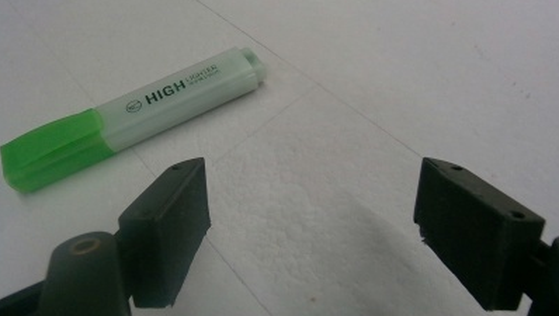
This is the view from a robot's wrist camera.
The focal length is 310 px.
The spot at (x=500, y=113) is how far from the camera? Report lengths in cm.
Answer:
Roughly 15.0 cm
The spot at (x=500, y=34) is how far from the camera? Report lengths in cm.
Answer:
Roughly 18.1 cm
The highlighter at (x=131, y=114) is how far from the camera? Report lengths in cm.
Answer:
Roughly 13.7 cm
